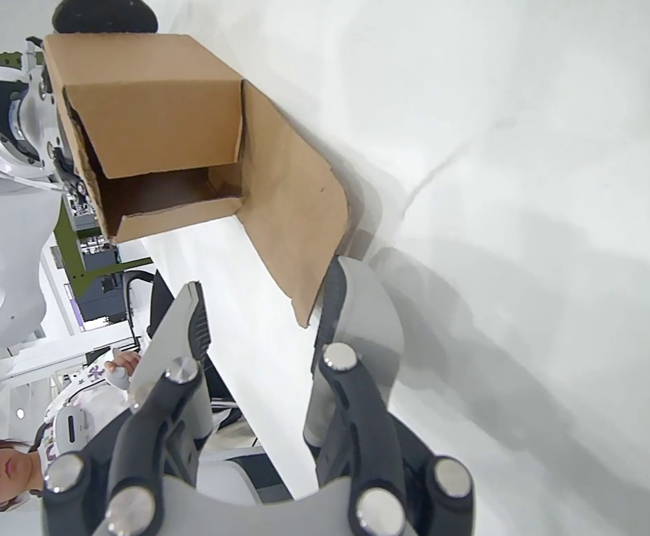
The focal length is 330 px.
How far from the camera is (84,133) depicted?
0.432 ft

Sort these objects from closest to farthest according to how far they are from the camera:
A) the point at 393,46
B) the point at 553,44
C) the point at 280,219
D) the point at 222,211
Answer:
the point at 553,44
the point at 393,46
the point at 280,219
the point at 222,211

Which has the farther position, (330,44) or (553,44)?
(330,44)

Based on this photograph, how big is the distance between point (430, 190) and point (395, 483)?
0.231ft

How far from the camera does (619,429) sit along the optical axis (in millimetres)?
70

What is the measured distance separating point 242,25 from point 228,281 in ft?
0.56

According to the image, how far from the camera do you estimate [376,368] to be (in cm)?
8.9

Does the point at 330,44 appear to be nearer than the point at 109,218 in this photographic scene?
Yes

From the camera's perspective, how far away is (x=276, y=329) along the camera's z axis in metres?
0.21

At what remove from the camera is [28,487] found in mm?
693

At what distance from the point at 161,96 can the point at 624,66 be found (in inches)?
5.70

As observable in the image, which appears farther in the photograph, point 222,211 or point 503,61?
point 222,211

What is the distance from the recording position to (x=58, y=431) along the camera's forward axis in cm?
72.1

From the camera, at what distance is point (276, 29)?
0.411ft

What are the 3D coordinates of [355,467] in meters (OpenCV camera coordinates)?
(0.006, 0.040, 0.065)

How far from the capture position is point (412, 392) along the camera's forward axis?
0.12 meters

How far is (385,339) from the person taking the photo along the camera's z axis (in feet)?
0.29

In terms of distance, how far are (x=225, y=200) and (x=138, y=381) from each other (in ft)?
0.36

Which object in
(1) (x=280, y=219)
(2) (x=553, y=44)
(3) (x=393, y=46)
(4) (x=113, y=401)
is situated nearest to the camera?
(2) (x=553, y=44)

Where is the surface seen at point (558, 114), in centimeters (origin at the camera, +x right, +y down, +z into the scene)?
(4.4, -2.9, 6.6)

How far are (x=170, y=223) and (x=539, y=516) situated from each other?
18.2 centimetres

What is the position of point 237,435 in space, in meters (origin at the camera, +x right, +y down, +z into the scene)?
(-0.242, 0.468, 0.883)
